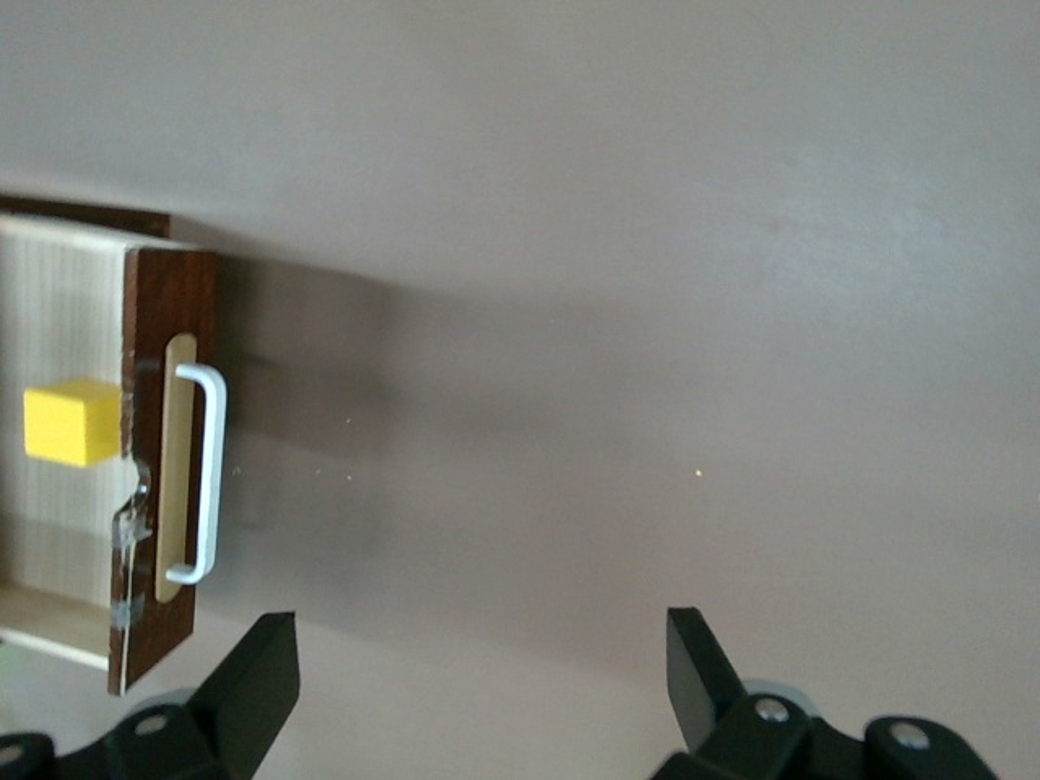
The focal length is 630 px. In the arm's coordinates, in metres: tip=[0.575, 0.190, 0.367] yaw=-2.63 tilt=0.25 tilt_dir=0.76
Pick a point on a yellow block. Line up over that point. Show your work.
Yellow block: pixel (73, 415)
Going straight down, the gripper lands at: (616, 386)
Error right in the picture ≈ -0.360 m
Error up in the picture ≈ -0.002 m
Picture right, in the arm's axes = (cos(yaw), sin(yaw)) = (cos(-2.63), sin(-2.63)) = (-0.872, -0.490)
Picture up, in the arm's axes = (-sin(yaw), cos(yaw)) = (0.490, -0.872)
Move = error right × picture right + error up × picture up = -0.360 × (-0.872, -0.490) + (-0.002) × (0.490, -0.872) = (0.313, 0.178) m
Goal = tip + move = (0.575, 0.190) + (0.313, 0.178) = (0.888, 0.368) m
Distance to move = √(0.313² + 0.178²) = 0.360 m
Lined up to begin with (within 0.02 m)? 0.360 ≥ 0.02, so no
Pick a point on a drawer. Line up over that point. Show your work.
Drawer: pixel (106, 304)
Going straight down, the gripper lands at: (616, 386)
Error right in the picture ≈ -0.370 m
Error up in the picture ≈ 0.074 m
Picture right, in the arm's axes = (cos(yaw), sin(yaw)) = (cos(-2.63), sin(-2.63)) = (-0.872, -0.490)
Picture up, in the arm's axes = (-sin(yaw), cos(yaw)) = (0.490, -0.872)
Move = error right × picture right + error up × picture up = -0.370 × (-0.872, -0.490) + 0.074 × (0.490, -0.872) = (0.359, 0.117) m
Goal = tip + move = (0.575, 0.190) + (0.359, 0.117) = (0.934, 0.307) m
Distance to move = √(0.359² + 0.117²) = 0.378 m
Lined up to begin with (within 0.02 m)? 0.378 ≥ 0.02, so no
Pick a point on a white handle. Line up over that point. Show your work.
White handle: pixel (207, 377)
Going straight down, the gripper lands at: (616, 386)
Error right in the picture ≈ -0.268 m
Error up in the picture ≈ 0.023 m
Picture right, in the arm's axes = (cos(yaw), sin(yaw)) = (cos(-2.63), sin(-2.63)) = (-0.872, -0.490)
Picture up, in the arm's axes = (-sin(yaw), cos(yaw)) = (0.490, -0.872)
Move = error right × picture right + error up × picture up = -0.268 × (-0.872, -0.490) + 0.023 × (0.490, -0.872) = (0.245, 0.111) m
Goal = tip + move = (0.575, 0.190) + (0.245, 0.111) = (0.820, 0.301) m
Distance to move = √(0.245² + 0.111²) = 0.269 m
Lined up to begin with (within 0.02 m)? 0.269 ≥ 0.02, so no
